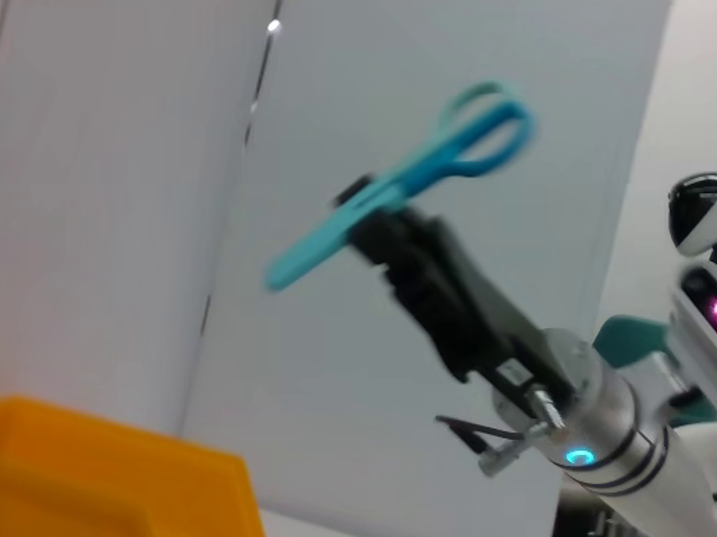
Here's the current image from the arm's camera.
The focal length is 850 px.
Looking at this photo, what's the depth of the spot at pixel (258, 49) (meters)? It's 0.908 m away.
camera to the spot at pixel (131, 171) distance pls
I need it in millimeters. I'd say 723 mm.
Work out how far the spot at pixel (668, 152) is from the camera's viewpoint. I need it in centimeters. I'd estimate 237.1 cm.
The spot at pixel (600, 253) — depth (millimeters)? It's roughly 839 mm from the lens.
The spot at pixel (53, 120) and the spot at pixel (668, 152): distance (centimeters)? I get 208.0 cm.
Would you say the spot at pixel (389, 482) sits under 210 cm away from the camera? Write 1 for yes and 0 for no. 1
